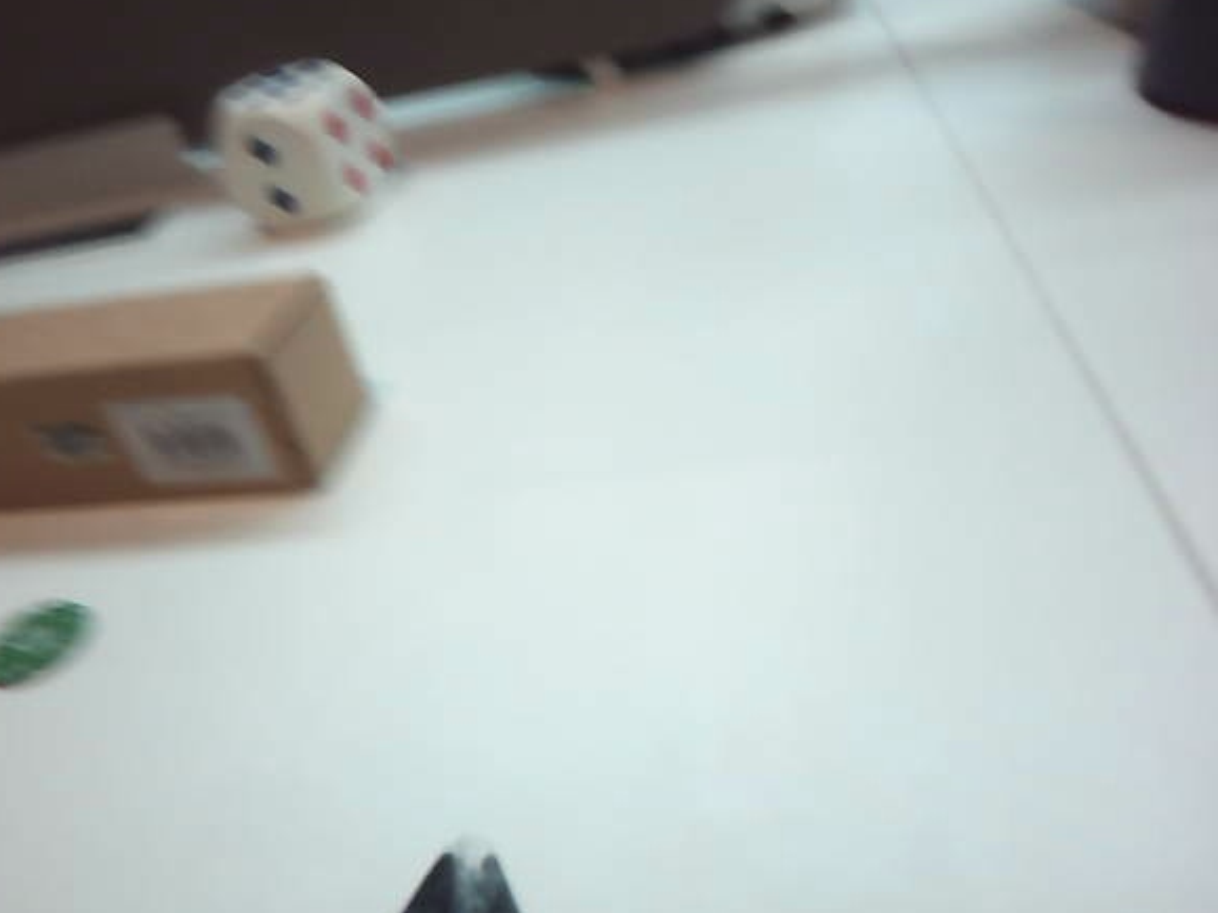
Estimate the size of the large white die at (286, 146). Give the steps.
Actual span ~ 10.6 cm
Endpoints: (223, 166), (384, 116)
Span in pixels = sqrt((384 - 223)**2 + (166 - 116)**2) = 169 px
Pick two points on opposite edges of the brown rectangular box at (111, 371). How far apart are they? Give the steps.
Actual span ~ 8.3 cm
Endpoints: (105, 302), (123, 499)
Span in pixels = sqrt((123 - 105)**2 + (499 - 302)**2) = 198 px
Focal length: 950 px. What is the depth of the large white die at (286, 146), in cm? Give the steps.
Depth = focal length * actual span / span in pixels = 950 * 10.6 / 169 = 59.6 cm
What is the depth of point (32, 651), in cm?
33.9
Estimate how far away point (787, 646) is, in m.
0.269
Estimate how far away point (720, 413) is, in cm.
36.2
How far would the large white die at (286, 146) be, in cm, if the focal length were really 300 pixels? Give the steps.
Depth = focal length * actual span / span in pixels = 300 * 10.6 / 169 = 18.8 cm
